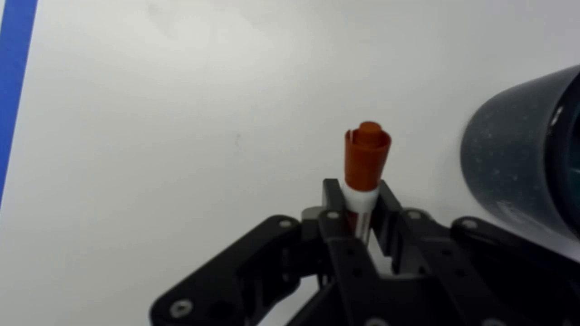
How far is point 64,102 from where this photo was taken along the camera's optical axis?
0.792ft

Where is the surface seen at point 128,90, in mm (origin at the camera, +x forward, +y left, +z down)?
(240, 118, -54)

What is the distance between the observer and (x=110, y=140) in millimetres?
241

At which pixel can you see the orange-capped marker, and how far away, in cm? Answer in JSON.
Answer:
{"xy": [366, 159], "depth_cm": 13.3}

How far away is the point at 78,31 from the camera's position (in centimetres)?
24.0

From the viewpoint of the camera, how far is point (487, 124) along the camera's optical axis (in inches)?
7.87

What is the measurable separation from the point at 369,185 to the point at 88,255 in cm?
21.6

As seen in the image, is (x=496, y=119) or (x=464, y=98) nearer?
(x=496, y=119)

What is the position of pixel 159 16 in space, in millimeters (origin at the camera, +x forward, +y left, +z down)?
(237, 95, -106)

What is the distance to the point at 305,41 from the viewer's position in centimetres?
23.5

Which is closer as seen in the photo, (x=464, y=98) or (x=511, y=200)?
(x=511, y=200)

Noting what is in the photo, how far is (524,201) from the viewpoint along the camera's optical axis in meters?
0.168

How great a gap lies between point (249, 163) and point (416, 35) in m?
0.147

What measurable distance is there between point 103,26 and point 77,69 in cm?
3.6

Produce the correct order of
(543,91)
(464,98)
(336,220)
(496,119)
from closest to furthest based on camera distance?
(336,220) → (543,91) → (496,119) → (464,98)

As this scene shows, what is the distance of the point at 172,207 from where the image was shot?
24.1cm

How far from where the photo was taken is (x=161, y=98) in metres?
0.239

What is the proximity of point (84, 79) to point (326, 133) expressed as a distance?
0.588 feet
